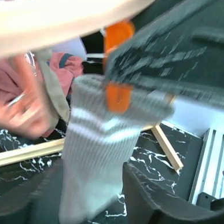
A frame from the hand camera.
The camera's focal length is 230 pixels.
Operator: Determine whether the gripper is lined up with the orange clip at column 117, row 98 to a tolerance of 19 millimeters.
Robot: No
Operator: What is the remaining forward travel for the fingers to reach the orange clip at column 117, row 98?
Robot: About 1.0 inches
